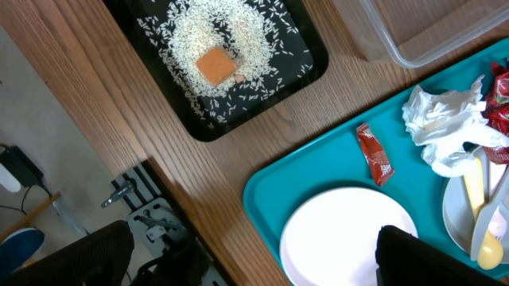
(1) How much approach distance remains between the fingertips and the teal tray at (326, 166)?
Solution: The teal tray at (326, 166) is 233 millimeters ahead.
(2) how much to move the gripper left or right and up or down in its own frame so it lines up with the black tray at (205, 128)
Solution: Aligning the claw with the black tray at (205, 128) in gripper coordinates takes 67 millimeters to the left and 63 millimeters down.
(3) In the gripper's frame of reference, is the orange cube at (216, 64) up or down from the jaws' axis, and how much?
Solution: The TCP, moving up or down in the end effector's frame to center on the orange cube at (216, 64), needs to go 22 millimeters up.
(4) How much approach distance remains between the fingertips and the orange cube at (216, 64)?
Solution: The orange cube at (216, 64) is 244 millimeters ahead.
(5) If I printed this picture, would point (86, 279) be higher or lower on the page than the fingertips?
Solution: Point (86, 279) is lower in the picture.
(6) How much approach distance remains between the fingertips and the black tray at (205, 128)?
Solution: The black tray at (205, 128) is 253 millimeters ahead.
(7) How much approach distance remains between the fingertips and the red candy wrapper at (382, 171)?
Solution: The red candy wrapper at (382, 171) is 212 millimeters ahead.
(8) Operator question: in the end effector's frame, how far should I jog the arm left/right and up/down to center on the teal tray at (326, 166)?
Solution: The in-plane displacement from the gripper axis to the teal tray at (326, 166) amounts to 97 millimeters to the right and 111 millimeters down.
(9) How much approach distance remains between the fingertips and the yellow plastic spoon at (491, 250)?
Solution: The yellow plastic spoon at (491, 250) is 172 millimeters ahead.
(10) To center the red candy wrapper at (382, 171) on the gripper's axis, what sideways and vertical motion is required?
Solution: In the end effector's frame, pointing the fingers straight at the red candy wrapper at (382, 171) calls for a shift of 165 millimeters to the right and 106 millimeters down.
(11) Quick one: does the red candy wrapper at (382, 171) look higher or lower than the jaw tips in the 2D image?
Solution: In the 2D image, the red candy wrapper at (382, 171) appears higher than the jaw tips.
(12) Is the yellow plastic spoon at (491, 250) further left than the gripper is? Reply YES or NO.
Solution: NO
